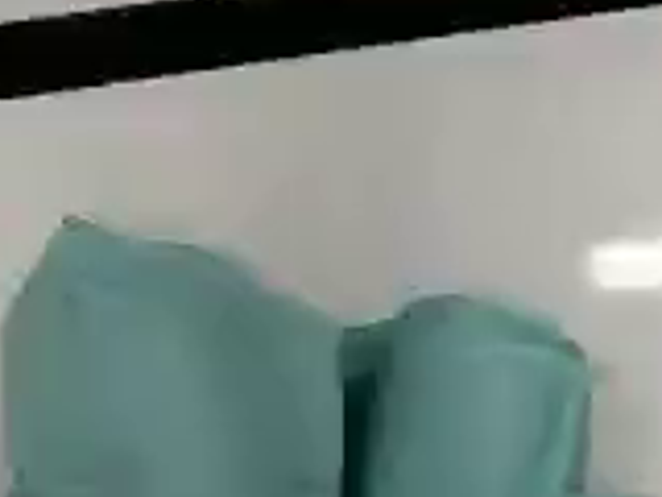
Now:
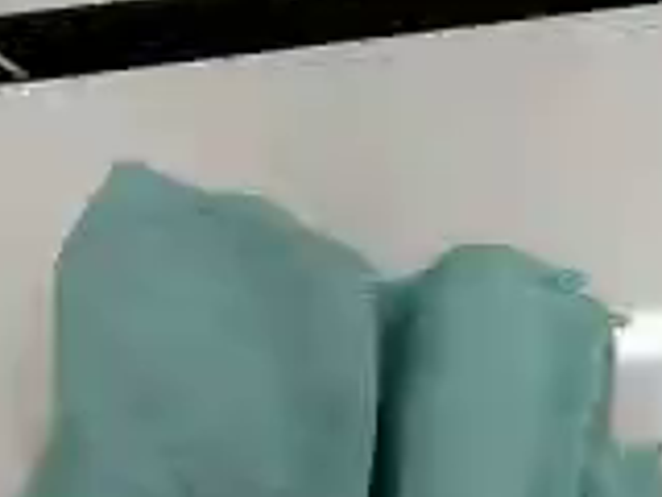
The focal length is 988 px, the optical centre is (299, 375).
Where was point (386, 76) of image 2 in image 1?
[356, 92]
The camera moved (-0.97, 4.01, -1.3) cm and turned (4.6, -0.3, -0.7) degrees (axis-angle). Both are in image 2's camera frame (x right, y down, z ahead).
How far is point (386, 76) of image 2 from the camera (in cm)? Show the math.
Match in image 1: (356, 92)
Lens distortion: small
Corrected for the turn = (356, 92) rotated by (-4.6, 0.3, 0.7) degrees = (363, 177)
Parallax in y = 177 - 76 = 101 px
Pixels from centre = 177 - 375 = -198 px
Depth = (focal length * move down - pixels from centre * move ahead) / parallax = (988 * 4.01 - (-198) * (-1.3)) / 101 = (3961.88 - 257.4) / 101 = 3704.48 / 101 = 36.7 cm
